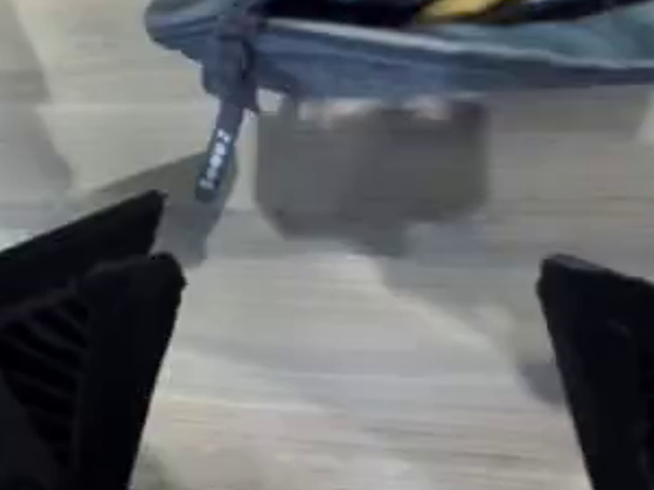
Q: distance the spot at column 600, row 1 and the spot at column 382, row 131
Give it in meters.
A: That's roughly 0.097m.
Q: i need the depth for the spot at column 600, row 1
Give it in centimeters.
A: That's 24.4cm.
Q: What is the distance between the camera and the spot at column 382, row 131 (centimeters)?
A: Roughly 31.0cm.
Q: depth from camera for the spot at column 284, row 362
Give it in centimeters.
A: Its depth is about 35.9cm.
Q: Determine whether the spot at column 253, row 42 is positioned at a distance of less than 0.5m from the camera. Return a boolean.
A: true
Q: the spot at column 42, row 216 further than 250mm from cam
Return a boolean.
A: true
